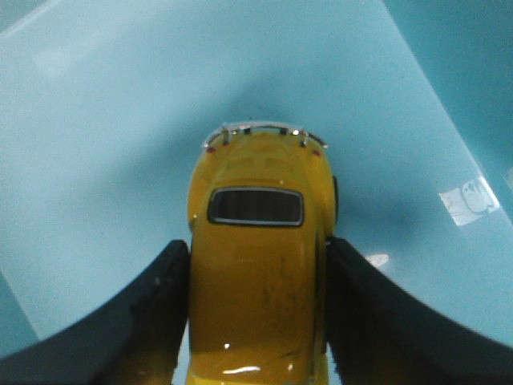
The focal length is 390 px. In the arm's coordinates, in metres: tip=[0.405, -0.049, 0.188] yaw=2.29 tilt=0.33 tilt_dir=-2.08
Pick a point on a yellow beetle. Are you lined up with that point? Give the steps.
Yellow beetle: pixel (262, 208)
Where the gripper would land: (255, 288)
Gap right in the image ≈ 0.001 m
Gap up in the image ≈ 0.024 m
Image right, in the arm's axes = (cos(yaw), sin(yaw)) = (cos(2.29), sin(2.29)) = (-0.659, 0.752)
Image up, in the arm's axes = (-sin(yaw), cos(yaw)) = (-0.752, -0.659)
Move = gap right * image right + gap up * image up = 0.001 * (-0.659, 0.752) + 0.024 * (-0.752, -0.659) = (-0.019, -0.015) m
Target = tip + move = (0.405, -0.049) + (-0.019, -0.015) = (0.386, -0.064) m
Length of the move = sqrt((-0.019)^2 + (-0.015)^2) = 0.024 m
Lined up (within 0.02 m)? 0.024 >= 0.02, so no
